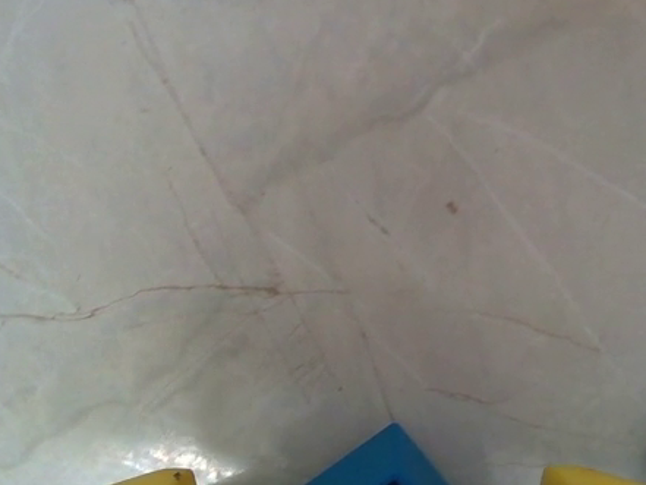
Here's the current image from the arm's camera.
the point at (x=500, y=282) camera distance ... 10 cm.
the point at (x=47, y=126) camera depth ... 11 cm.
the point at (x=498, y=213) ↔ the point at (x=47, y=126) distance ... 8 cm.
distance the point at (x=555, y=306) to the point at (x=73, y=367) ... 9 cm.
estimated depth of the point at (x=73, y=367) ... 12 cm.
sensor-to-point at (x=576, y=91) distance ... 10 cm.
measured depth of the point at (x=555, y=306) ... 10 cm.
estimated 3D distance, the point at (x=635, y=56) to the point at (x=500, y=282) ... 4 cm.
